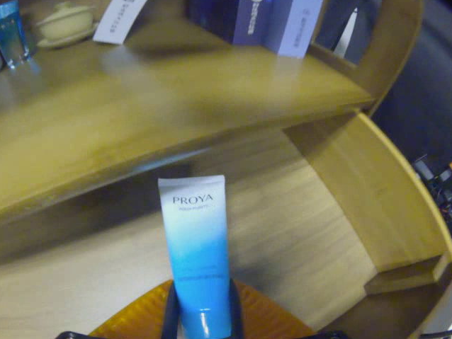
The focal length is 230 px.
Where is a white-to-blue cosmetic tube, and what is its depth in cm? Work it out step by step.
Location: (196, 245)
Edge pixels: (169, 260), (228, 257)
Apparent size = √((228 − 169)² + (260 − 257)²) = 59 px
Actual size ≈ 3.8 cm
Depth = focal length × actual size / apparent size = 230 × 3.8 / 59 = 14.8 cm
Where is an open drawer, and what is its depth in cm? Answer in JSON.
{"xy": [44, 274], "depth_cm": 17.9}
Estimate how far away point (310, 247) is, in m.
0.206
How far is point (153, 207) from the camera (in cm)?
21.7
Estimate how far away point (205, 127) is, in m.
0.117
